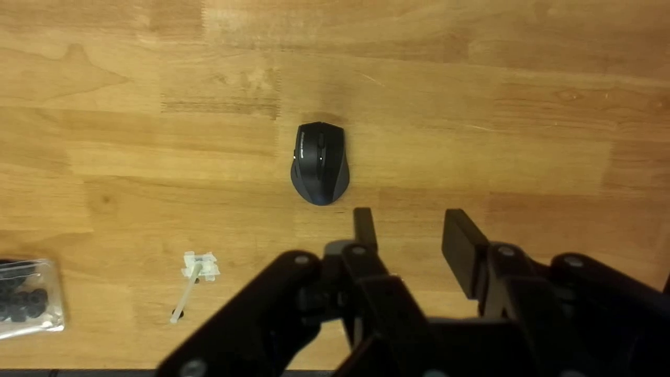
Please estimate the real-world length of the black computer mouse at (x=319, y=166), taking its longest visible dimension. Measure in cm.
10.3 centimeters.
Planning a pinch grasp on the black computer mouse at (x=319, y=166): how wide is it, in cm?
6.5 centimeters.
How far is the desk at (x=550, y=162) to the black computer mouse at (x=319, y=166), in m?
0.297 meters.
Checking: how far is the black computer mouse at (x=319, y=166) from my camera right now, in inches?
17.7 inches.
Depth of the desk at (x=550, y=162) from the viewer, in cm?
49.1 centimeters.
